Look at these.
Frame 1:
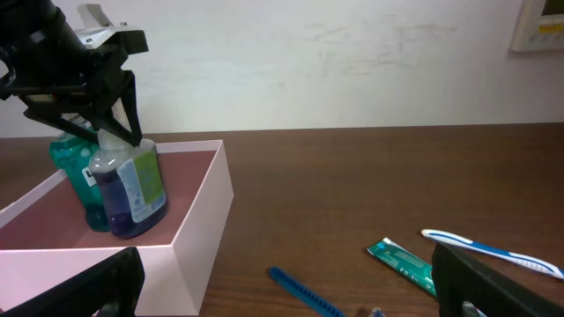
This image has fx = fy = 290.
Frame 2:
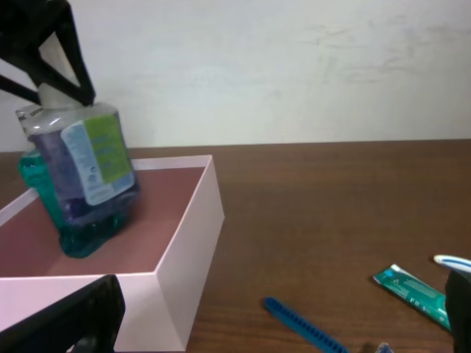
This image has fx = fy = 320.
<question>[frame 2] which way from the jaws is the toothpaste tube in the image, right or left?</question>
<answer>Right</answer>
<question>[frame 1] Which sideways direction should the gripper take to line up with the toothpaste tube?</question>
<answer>Right</answer>
